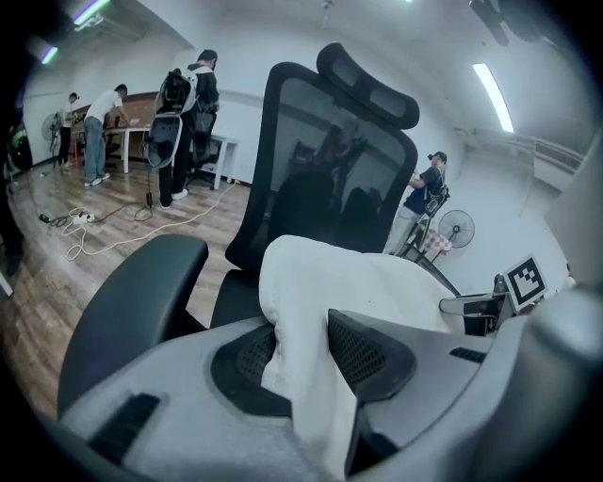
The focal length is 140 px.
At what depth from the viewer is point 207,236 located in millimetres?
999

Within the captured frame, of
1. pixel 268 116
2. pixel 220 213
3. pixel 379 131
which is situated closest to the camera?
pixel 268 116

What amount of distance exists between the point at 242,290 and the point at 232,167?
8.109ft

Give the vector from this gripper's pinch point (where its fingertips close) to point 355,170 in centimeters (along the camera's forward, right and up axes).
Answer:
(23.3, 12.3, 24.0)

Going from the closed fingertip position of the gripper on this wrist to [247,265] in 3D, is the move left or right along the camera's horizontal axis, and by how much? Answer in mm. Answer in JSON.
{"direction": "left", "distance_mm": 165}

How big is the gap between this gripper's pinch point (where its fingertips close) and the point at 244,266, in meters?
0.311

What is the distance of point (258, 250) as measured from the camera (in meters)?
0.339

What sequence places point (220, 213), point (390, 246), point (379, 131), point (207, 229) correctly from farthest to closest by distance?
point (390, 246)
point (220, 213)
point (207, 229)
point (379, 131)

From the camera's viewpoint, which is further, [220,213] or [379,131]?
[220,213]

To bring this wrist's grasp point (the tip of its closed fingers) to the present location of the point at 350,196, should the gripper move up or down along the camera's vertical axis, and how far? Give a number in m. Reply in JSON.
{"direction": "up", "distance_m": 0.174}

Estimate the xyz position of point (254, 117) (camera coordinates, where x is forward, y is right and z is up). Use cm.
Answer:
(169.3, -78.0, 189.4)

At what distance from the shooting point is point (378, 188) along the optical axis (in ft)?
1.254

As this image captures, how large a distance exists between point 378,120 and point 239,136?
7.688ft

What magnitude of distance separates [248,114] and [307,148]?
7.767ft

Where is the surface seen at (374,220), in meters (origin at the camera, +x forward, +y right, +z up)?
(0.410, 0.209, 0.063)

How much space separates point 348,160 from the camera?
0.328 meters

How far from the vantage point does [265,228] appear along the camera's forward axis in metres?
0.317

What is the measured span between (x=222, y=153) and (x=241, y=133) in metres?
0.590

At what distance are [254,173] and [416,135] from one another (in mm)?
3226

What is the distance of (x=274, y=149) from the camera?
0.266 metres

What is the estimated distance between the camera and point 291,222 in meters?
0.333

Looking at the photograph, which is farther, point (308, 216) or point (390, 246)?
point (390, 246)

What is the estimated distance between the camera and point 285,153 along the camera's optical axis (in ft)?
0.911

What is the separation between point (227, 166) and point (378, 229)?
255.7cm

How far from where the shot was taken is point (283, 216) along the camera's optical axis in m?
0.322

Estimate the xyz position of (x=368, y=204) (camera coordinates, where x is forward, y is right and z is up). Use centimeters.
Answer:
(38.7, 18.2, 10.6)

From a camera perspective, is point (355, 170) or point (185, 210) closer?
point (355, 170)
